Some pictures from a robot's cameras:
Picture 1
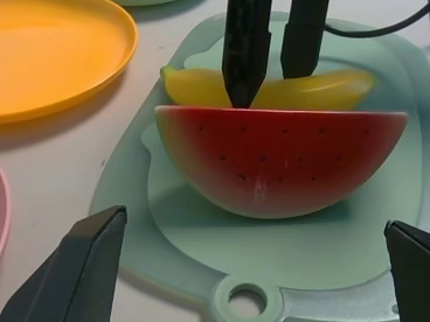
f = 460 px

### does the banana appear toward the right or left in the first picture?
right

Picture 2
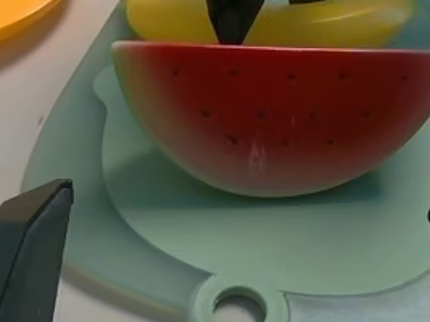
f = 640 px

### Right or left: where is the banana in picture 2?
right

